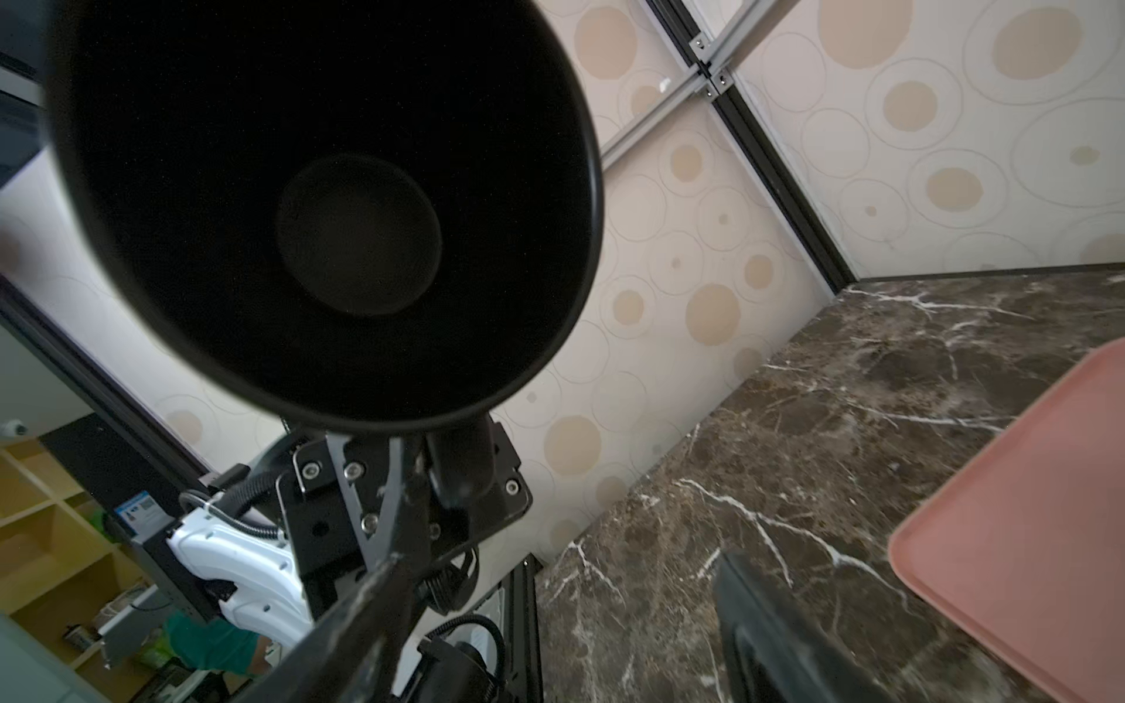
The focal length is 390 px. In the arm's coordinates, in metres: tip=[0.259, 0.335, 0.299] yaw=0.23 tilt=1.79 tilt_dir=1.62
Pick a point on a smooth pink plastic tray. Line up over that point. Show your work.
Smooth pink plastic tray: pixel (1009, 550)
Spot straight below the gripper: (558, 572)
Gap right in the image: about 0.177 m
Gap up in the image: about 0.154 m
Image right, in the arm's axes = (cos(yaw), sin(yaw)) = (cos(0.23), sin(0.23)) = (0.974, 0.228)
Image up, in the arm's axes = (-sin(yaw), cos(yaw)) = (-0.228, 0.974)
Move = gap right * image right + gap up * image up = 0.177 * (0.974, 0.228) + 0.154 * (-0.228, 0.974) = (0.137, 0.190) m
Goal = tip + move = (0.259, 0.335) + (0.137, 0.190) = (0.396, 0.525) m
Distance to move = sqrt(0.137^2 + 0.190^2) = 0.234 m
Lined up before moving (within 0.02 m)? 0.234 >= 0.02, so no
